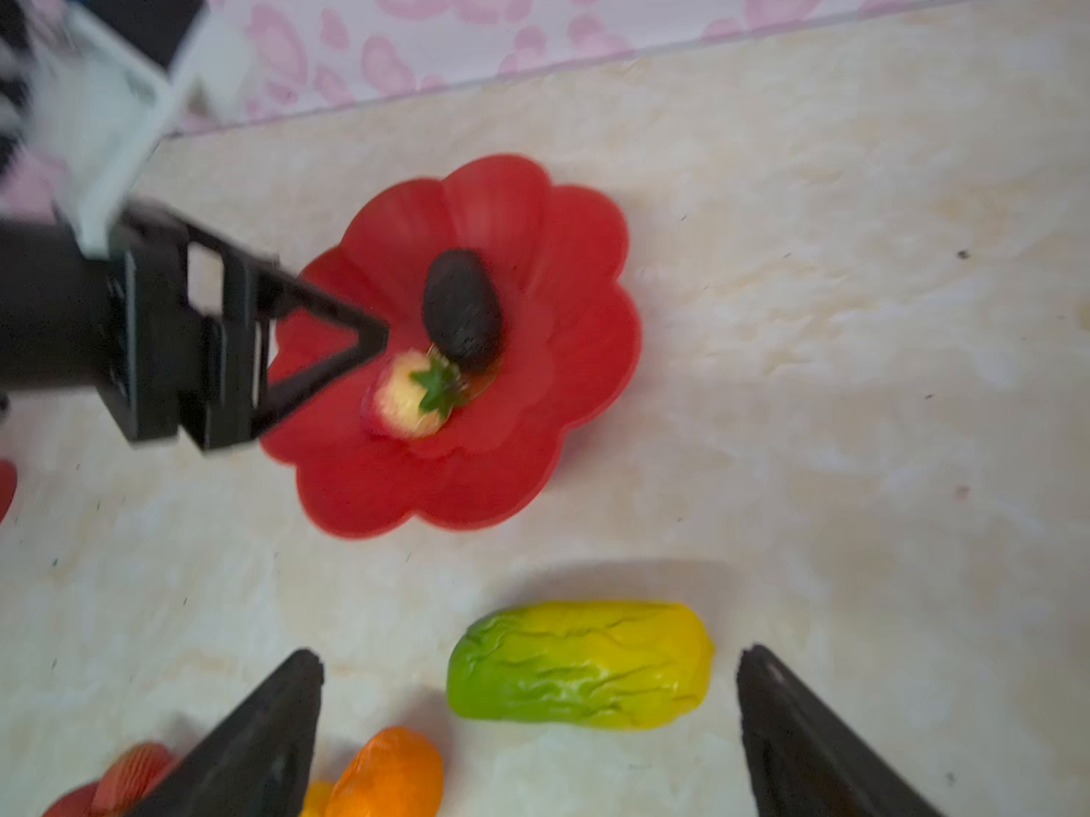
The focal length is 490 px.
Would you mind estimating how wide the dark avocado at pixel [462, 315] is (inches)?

1.9 in

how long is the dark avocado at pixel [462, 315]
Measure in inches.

3.0 in

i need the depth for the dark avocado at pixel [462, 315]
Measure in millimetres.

304 mm

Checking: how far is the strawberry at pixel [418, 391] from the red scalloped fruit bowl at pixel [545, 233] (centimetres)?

13.3 cm

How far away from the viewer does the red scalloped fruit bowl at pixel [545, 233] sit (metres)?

0.332 m

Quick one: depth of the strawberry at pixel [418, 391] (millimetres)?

291 mm

